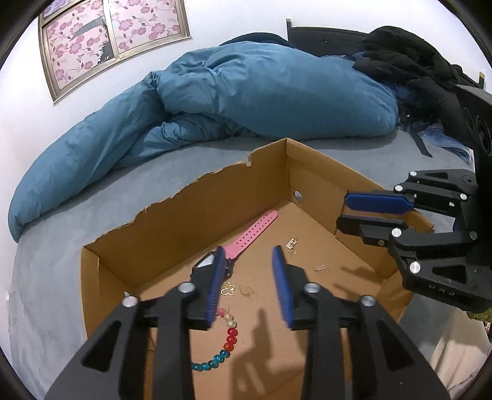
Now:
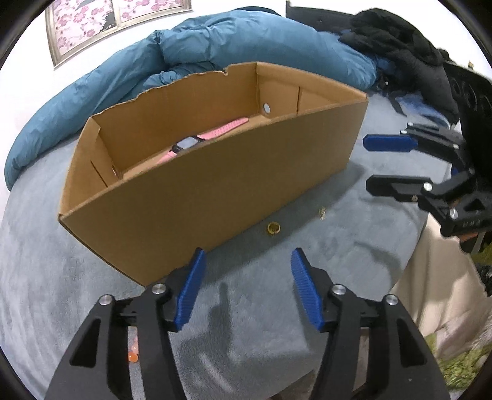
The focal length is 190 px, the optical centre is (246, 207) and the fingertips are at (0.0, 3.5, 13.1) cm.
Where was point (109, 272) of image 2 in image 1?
out of view
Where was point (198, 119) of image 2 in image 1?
[217, 224]
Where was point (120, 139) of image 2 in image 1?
[127, 263]
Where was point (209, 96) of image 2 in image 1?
[229, 196]
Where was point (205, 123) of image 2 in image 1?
[226, 227]
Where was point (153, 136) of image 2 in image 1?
[165, 252]
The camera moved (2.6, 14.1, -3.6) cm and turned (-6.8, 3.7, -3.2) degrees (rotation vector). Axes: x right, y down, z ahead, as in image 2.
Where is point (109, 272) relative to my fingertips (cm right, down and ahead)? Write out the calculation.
Match in image 1: out of view, so can't triangulate
Depth by eye ≈ 15.5 cm
Right of the camera ≈ -14.8 cm
Down from the camera ≈ 7.0 cm
From the fingertips = (right, down, depth) - fingertips = (-14.8, 7.0, 15.5) - (0.0, 3.5, 13.1) = (-14.8, 3.5, 2.4) cm
If I closed now, would that point be between the fingertips? no
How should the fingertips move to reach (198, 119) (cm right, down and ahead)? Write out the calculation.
Match in image 1: (217, 224)
Lens distortion: too large to triangulate
Depth by eye ≈ 29.2 cm
Right of the camera ≈ -8.2 cm
Down from the camera ≈ -15.0 cm
From the fingertips = (right, down, depth) - fingertips = (-8.2, -15.0, 29.2) - (0.0, 3.5, 13.1) = (-8.2, -18.5, 16.1) cm
If I closed now, would that point be between the fingertips? no
